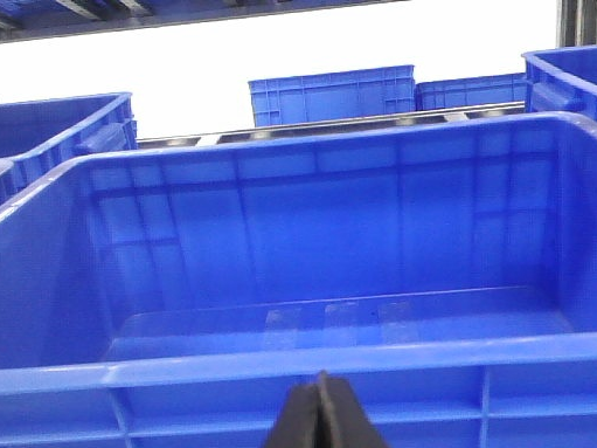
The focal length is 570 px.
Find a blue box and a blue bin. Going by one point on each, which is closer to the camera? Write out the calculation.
Blue box: pixel (502, 88), depth ≈ 167.7 cm
Blue bin: pixel (377, 90), depth ≈ 142.0 cm
Depths: 142.0 < 167.7
Closer to the camera: blue bin
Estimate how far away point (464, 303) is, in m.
0.52
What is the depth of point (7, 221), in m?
0.39
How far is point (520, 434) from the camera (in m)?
0.22
